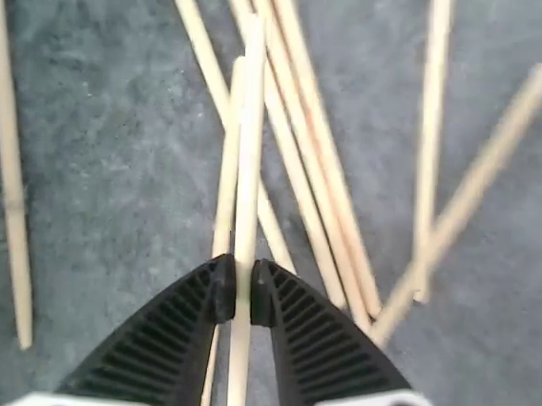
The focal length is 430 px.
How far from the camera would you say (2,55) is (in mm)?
140

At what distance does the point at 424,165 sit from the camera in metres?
0.153

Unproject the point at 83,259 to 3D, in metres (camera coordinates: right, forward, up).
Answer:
(-0.069, 0.160, -0.021)

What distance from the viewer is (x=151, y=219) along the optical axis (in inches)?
6.18

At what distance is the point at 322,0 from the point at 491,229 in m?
0.104

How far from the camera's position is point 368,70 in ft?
0.482

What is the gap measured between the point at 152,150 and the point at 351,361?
3.90 inches

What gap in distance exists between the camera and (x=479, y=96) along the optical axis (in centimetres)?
15.0

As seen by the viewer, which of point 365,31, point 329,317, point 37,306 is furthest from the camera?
point 37,306

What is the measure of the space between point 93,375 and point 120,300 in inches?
3.30

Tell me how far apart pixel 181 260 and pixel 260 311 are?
0.053 meters

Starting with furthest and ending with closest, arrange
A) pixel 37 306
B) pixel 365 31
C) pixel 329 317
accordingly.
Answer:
pixel 37 306
pixel 365 31
pixel 329 317

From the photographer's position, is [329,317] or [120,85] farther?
[120,85]

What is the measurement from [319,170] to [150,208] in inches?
2.45

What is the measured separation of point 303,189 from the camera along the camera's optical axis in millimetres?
152

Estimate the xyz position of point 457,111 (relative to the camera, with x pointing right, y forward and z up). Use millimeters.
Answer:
(66, 151, 32)

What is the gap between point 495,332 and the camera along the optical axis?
0.172 meters

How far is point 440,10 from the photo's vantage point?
0.140 meters

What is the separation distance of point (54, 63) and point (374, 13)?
4.21 inches

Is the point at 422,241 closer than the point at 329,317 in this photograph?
No

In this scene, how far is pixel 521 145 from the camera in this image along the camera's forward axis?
155 mm

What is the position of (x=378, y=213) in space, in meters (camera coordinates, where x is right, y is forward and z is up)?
(0.040, 0.159, -0.004)

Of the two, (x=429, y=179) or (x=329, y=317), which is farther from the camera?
(x=429, y=179)
